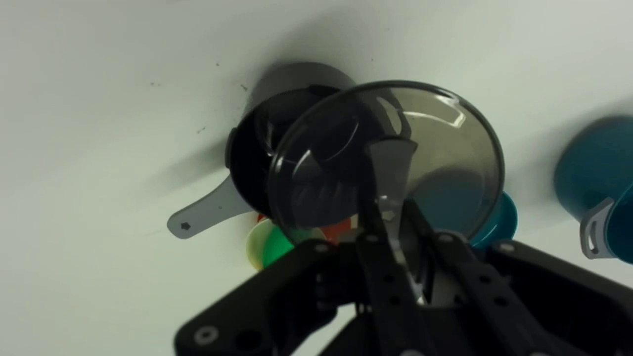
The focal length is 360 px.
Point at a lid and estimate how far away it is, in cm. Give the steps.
Location: (343, 154)
Endpoints: (384, 81), (386, 220)
Span in pixels = √((386 - 384)² + (220 - 81)²) = 139 px
Actual span ≈ 6.3 cm
Depth = focal length × actual span / span in pixels = 360 × 6.3 / 139 = 16.3 cm
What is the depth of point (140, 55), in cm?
29.5
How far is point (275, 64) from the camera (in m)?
0.302
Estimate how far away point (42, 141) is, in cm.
32.9
